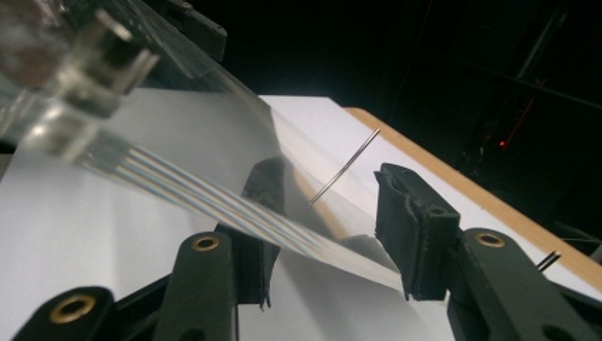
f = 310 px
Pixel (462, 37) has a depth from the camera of 1432 millimetres.
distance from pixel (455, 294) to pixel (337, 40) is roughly 1233 millimetres
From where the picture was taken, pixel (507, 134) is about 1782 millimetres away.
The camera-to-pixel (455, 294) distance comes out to 70 millimetres.
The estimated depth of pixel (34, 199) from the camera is 253 millimetres.
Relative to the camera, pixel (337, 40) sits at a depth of 1181 millimetres.
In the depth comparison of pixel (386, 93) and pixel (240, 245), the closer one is pixel (240, 245).
